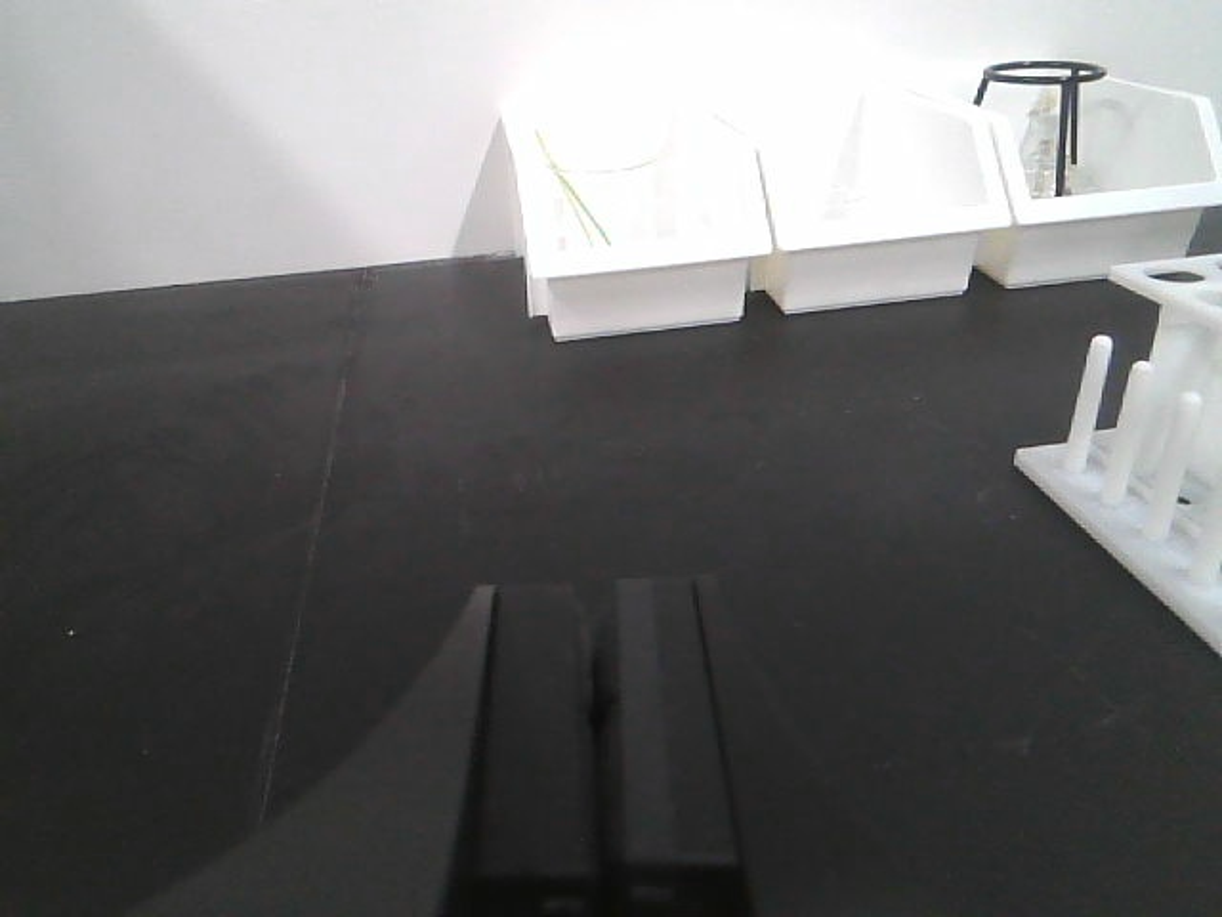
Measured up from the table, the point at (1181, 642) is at 0.00 m.
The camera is 0.25 m above the table.
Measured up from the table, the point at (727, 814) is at 0.19 m.
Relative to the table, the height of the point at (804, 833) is 0.19 m.
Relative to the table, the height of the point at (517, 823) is 0.18 m.
